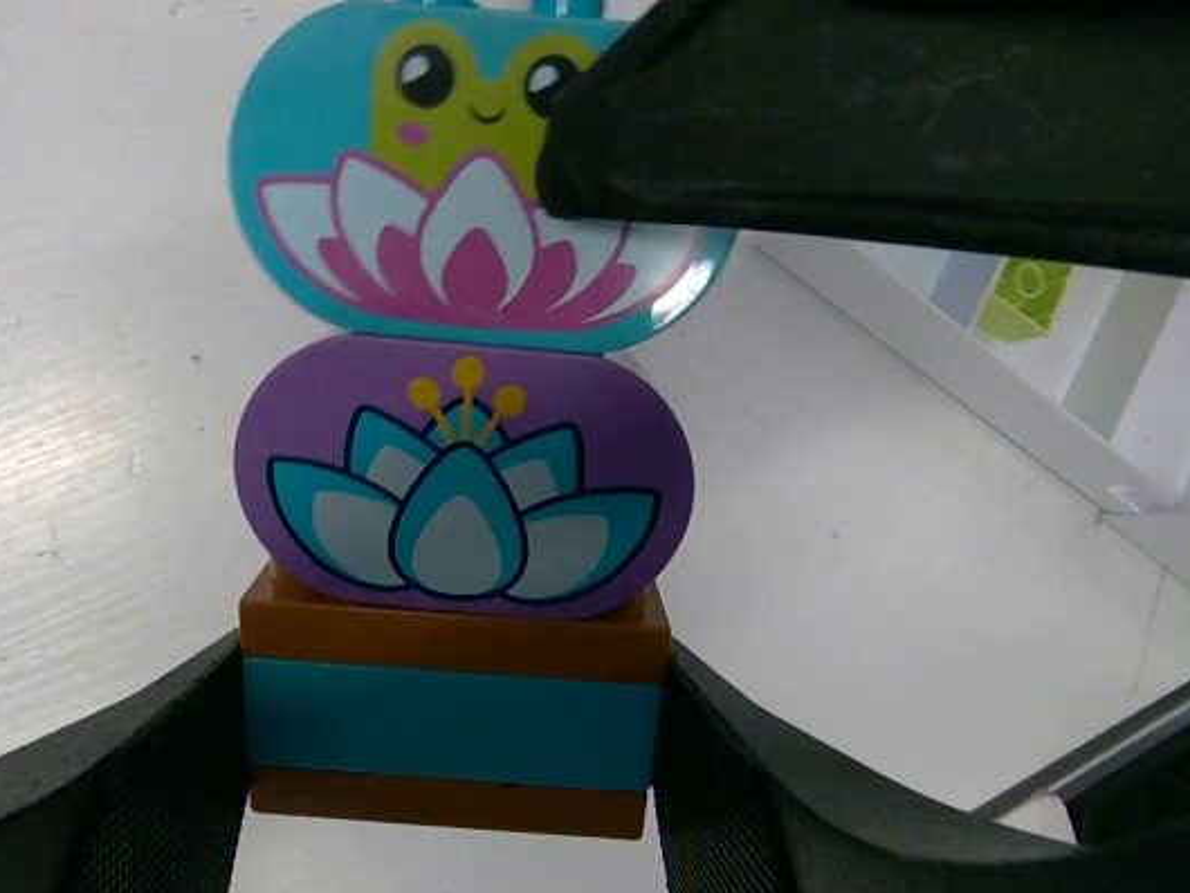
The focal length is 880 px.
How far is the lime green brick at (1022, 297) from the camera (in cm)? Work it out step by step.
True size ≈ 2.7 cm
Endpoints: (995, 286), (1057, 312)
Apparent size = sqrt((1057 - 995)^2 + (312 - 286)^2) = 67 px
Depth = focal length * true size / apparent size = 880 * 2.7 / 67 = 35.5 cm
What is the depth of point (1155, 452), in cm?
38.0
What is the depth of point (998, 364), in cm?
32.1
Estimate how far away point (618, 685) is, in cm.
13.2
